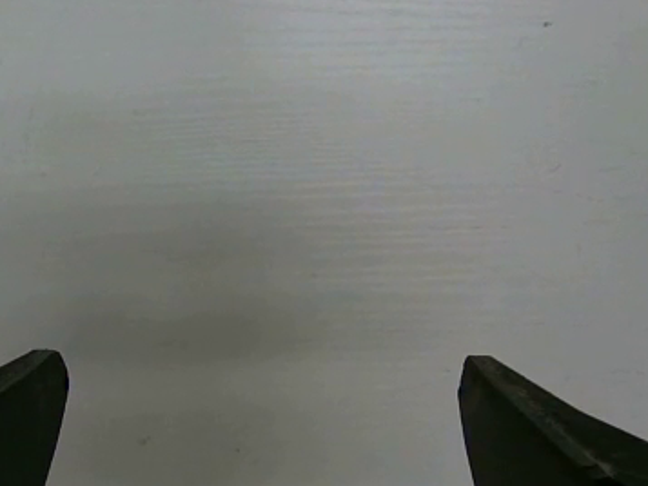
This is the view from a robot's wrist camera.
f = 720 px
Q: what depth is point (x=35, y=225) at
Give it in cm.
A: Roughly 24.8 cm
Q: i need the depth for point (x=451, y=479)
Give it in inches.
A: Roughly 12.1 in
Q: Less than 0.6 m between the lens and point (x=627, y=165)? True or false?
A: True
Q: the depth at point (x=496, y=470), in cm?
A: Roughly 12.3 cm
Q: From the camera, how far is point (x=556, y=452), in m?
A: Roughly 0.096 m
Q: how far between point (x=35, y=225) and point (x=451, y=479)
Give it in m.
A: Roughly 0.201 m
